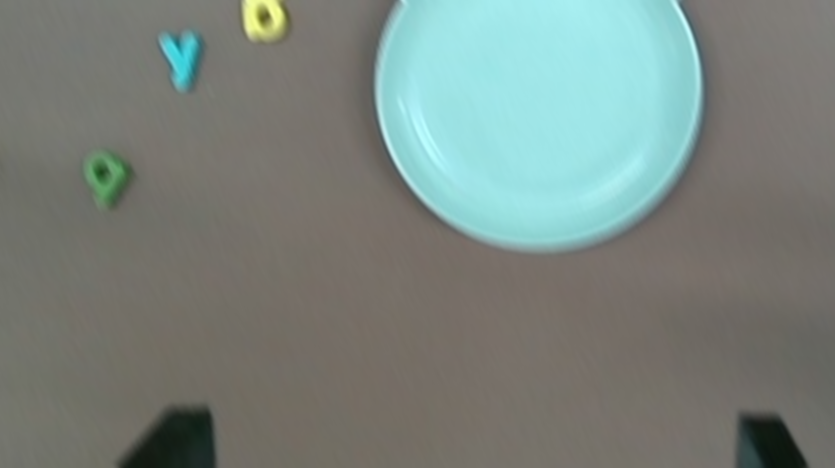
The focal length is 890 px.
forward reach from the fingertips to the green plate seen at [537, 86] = 40.3 centimetres
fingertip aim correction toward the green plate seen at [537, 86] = right 1.2 centimetres, up 2.9 centimetres
